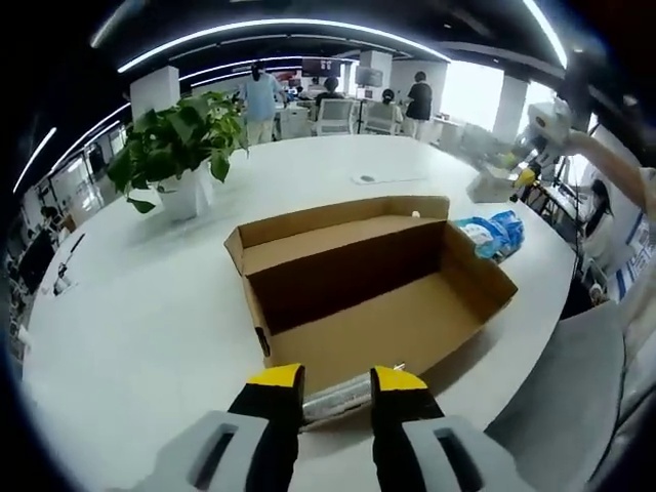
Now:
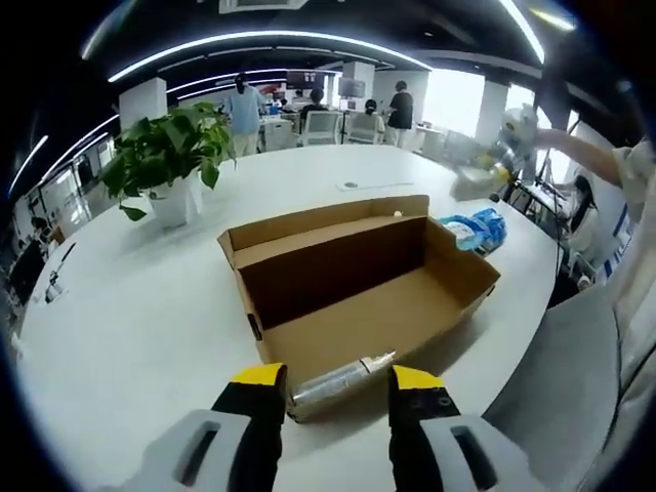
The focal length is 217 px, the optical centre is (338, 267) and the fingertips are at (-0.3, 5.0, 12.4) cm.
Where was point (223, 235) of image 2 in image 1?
[232, 234]
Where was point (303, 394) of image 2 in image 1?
[311, 402]
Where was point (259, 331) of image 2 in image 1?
[268, 344]
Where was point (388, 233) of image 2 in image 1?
[406, 236]
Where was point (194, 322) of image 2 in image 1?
[201, 321]
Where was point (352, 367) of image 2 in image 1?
[360, 379]
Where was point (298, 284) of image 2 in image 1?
[310, 289]
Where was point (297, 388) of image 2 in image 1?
[306, 398]
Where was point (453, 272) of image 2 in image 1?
[470, 280]
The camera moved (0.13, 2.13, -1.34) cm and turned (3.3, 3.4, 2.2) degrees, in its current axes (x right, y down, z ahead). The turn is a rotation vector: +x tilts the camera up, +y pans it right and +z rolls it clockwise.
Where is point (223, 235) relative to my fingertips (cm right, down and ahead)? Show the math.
Match in image 1: (232, 234)
Lens distortion: too large to triangulate
Depth ≈ 26.4 cm
Right of the camera ≈ -15.6 cm
Down from the camera ≈ -4.5 cm
From the fingertips = (right, down, depth) - fingertips = (-15.6, -4.5, 26.4) - (-0.3, 5.0, 12.4) = (-15.3, -9.5, 14.0) cm
Between the fingers? no
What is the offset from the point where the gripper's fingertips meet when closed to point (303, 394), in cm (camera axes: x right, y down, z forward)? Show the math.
Match in image 1: (311, 402)
Lens distortion: too large to triangulate
Depth ≈ 17.6 cm
Right of the camera ≈ -3.2 cm
Down from the camera ≈ 11.8 cm
From the fingertips = (right, down, depth) - fingertips = (-3.2, 11.8, 17.6) - (-0.3, 5.0, 12.4) = (-2.9, 6.8, 5.2) cm
Between the fingers? no
